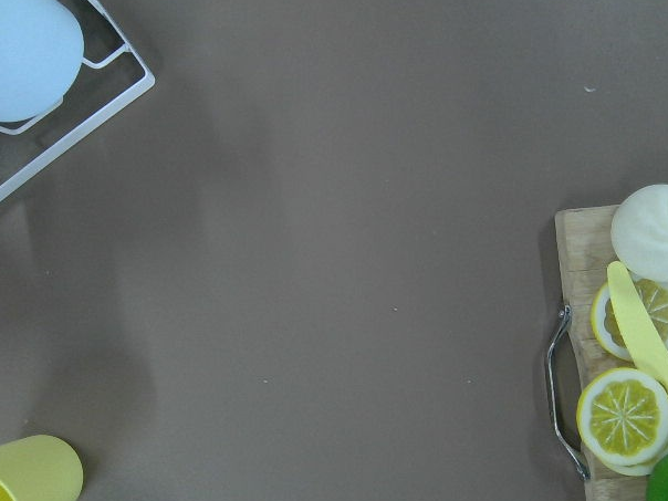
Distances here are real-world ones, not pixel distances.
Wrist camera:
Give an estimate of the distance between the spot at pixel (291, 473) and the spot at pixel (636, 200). 0.279 metres
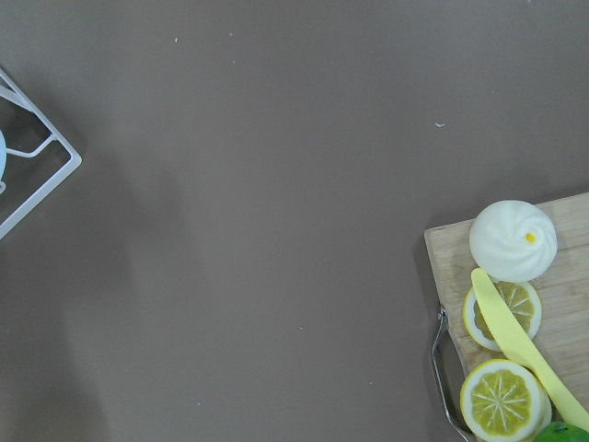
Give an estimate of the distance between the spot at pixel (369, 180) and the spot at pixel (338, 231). 0.049 metres
